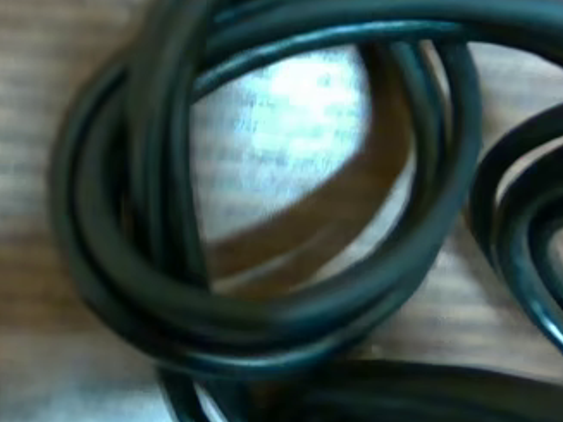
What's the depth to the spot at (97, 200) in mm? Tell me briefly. Looks like 76 millimetres.
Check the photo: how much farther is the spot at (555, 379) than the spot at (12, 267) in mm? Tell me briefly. Something like 23 millimetres.
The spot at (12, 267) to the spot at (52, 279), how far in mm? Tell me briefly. About 7 millimetres.
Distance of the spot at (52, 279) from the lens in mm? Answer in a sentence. That's 90 millimetres.
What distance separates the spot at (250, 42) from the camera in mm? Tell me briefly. Somewhere near 80 millimetres.
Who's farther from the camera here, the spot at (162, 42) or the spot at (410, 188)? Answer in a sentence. The spot at (410, 188) is the farther one.
